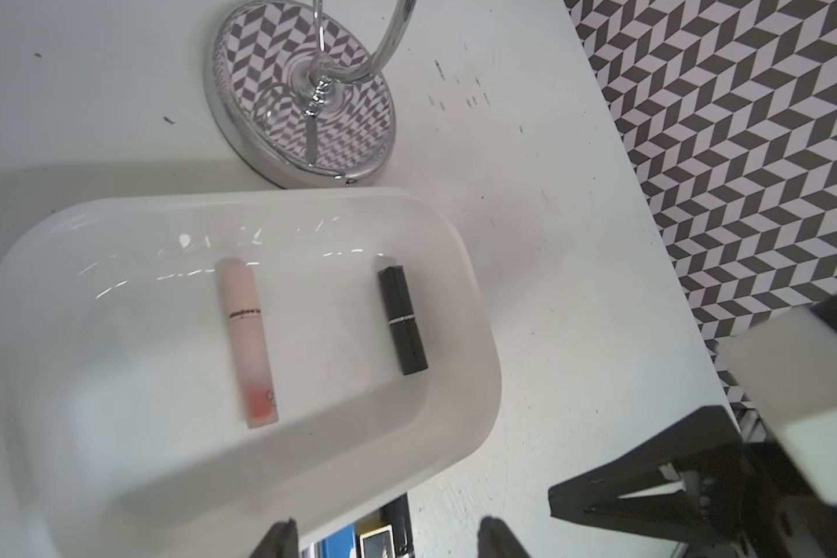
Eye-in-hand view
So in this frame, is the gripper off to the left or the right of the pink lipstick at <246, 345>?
Right
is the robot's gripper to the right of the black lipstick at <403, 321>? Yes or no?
No
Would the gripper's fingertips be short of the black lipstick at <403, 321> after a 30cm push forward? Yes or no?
No
